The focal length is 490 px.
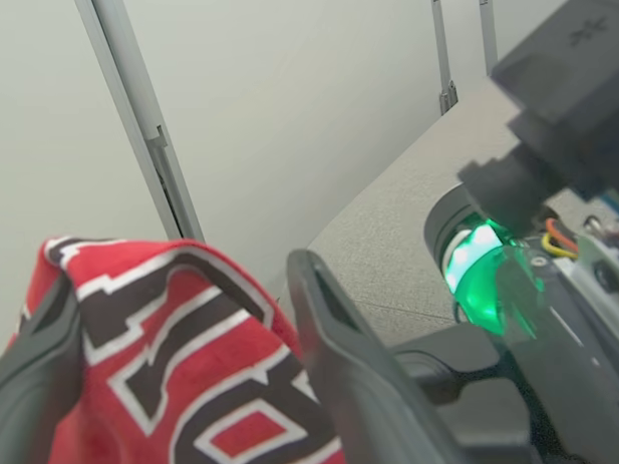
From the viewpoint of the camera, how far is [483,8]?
1.518 m

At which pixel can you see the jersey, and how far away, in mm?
[190,416], 102 mm

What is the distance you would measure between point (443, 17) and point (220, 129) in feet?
3.407

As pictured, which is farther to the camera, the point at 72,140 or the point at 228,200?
the point at 228,200

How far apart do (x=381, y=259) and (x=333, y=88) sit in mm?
678

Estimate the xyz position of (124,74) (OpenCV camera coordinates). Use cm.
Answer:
(-26.3, -22.9, 66.6)

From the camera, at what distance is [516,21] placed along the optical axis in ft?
4.905

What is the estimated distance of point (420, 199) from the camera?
0.612 metres

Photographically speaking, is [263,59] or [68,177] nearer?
[68,177]

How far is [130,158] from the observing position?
2.226ft

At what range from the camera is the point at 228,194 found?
2.826 feet

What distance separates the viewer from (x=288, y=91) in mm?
982

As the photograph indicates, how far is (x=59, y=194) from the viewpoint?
1.925 feet

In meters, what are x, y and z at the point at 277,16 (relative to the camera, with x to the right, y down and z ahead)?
(-0.061, -0.414, 0.936)

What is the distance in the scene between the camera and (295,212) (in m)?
1.035

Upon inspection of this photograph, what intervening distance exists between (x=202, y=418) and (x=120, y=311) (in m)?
0.030

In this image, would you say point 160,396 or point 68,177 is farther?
point 68,177

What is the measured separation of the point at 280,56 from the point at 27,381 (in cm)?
95.2
